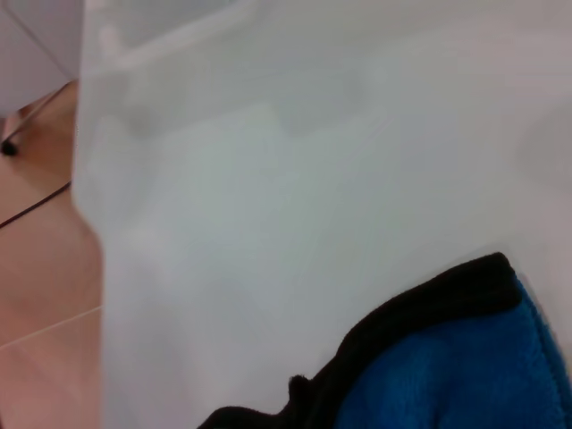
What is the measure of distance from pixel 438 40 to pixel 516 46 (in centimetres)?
3.4

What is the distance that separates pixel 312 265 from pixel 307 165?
0.05 m

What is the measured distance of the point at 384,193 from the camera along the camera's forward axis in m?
0.22

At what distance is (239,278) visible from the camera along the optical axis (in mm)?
230

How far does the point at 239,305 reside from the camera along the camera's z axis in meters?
0.22

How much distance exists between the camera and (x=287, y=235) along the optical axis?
22.9 centimetres

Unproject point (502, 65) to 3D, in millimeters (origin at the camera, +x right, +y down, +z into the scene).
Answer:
(88, -62, 227)

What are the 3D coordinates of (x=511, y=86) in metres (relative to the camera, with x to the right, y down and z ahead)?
(0.089, -0.052, 0.221)

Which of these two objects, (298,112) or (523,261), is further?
(298,112)

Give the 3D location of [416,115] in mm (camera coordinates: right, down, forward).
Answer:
(53, -43, 232)

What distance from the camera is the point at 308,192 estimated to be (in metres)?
0.23

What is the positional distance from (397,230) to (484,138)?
50 millimetres

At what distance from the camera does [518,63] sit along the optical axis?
0.22m

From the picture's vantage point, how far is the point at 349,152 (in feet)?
0.78

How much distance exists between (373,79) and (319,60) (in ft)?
0.11

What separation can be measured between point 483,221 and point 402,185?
0.04 m

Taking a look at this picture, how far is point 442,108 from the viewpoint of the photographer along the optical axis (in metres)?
0.23

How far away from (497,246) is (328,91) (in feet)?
0.36

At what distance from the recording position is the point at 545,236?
18.9cm
